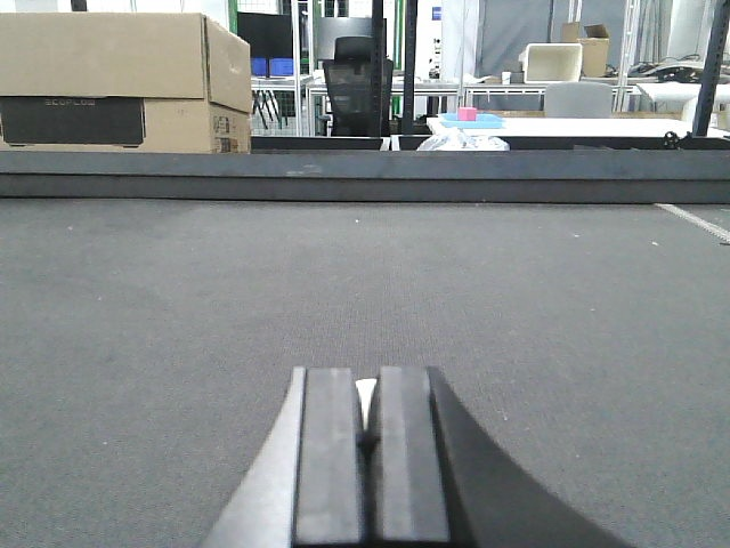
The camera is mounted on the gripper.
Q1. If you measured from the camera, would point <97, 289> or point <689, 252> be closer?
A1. point <97, 289>

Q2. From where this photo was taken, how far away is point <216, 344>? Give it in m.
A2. 0.483

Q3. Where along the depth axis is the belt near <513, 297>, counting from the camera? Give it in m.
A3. 0.579

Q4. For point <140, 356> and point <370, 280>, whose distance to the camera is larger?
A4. point <370, 280>

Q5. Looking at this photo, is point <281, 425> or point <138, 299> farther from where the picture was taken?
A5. point <138, 299>

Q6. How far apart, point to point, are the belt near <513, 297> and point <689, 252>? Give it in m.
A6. 0.285

